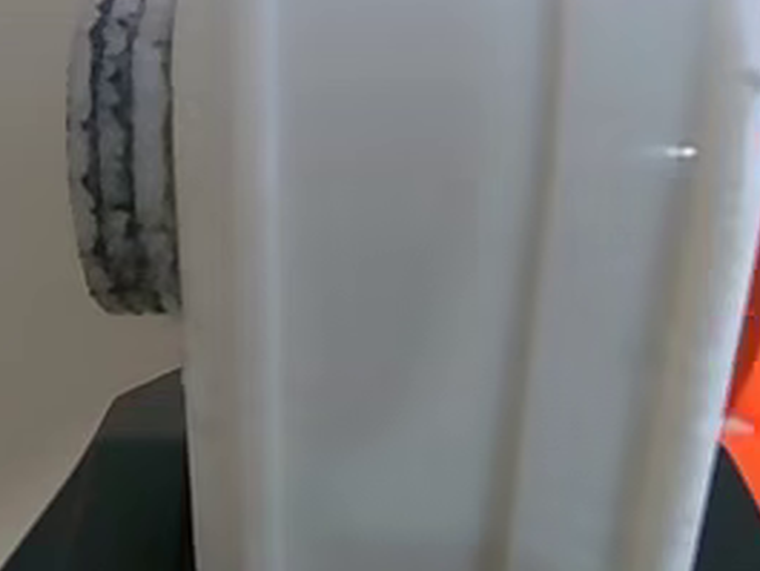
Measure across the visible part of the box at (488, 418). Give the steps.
Actual span: about 2.8 cm
Edge pixels: (190, 418), (721, 418)
Span in the image = 721 - 190 = 531 px
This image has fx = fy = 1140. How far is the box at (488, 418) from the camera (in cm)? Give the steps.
Distance from the camera = focal length * actual span / span in the image = 1140 * 2.8 / 531 = 6.0 cm
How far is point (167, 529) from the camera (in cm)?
6.7
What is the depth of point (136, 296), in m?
0.068
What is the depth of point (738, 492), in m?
0.074
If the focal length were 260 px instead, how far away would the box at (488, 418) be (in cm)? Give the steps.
Distance from the camera = focal length * actual span / span in the image = 260 * 2.8 / 531 = 1.4 cm
